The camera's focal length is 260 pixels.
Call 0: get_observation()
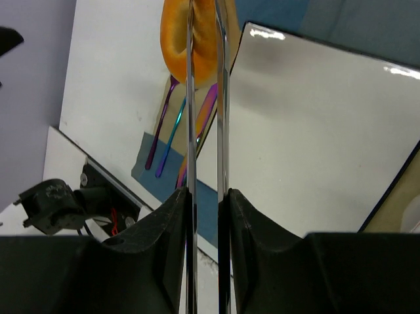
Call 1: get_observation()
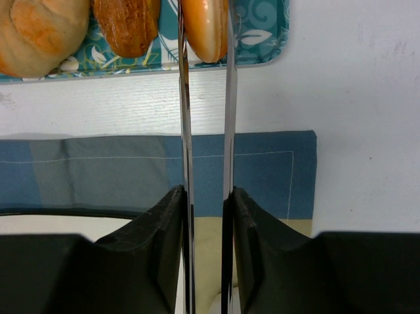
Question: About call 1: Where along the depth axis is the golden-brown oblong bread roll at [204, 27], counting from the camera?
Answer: I'd estimate 178 mm.

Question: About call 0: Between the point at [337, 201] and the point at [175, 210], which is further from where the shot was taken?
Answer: The point at [337, 201] is the farther one.

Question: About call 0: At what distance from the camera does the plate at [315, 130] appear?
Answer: Roughly 279 mm.

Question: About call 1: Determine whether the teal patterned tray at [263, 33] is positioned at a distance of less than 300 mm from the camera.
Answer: yep

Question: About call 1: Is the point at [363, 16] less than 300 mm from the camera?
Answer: yep

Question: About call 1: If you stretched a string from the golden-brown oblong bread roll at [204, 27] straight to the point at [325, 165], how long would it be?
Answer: It's about 157 mm.

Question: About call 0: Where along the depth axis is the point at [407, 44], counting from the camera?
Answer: Its depth is about 230 mm.

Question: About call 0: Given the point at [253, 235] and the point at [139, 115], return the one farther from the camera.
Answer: The point at [139, 115] is more distant.

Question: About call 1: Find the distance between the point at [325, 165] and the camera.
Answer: The depth is 234 mm.

